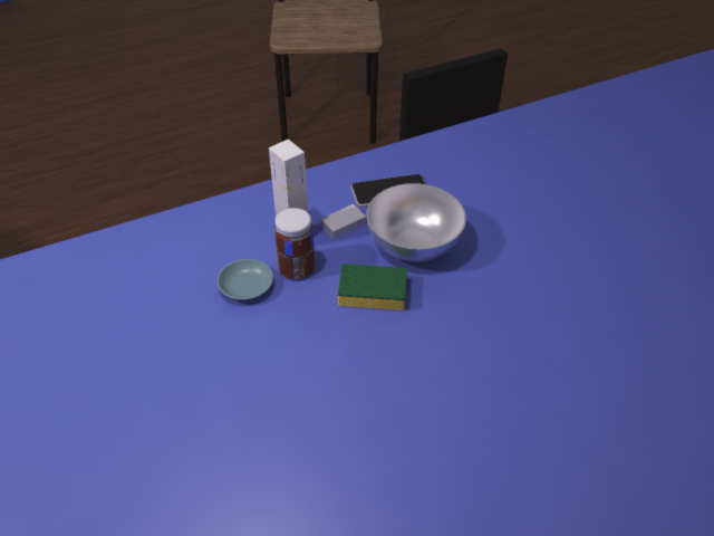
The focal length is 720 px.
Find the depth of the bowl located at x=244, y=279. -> 1.26 metres
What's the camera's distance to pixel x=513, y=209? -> 1.40 metres
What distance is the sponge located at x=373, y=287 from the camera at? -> 1.21 metres
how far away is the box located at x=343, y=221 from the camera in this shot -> 1.34 metres
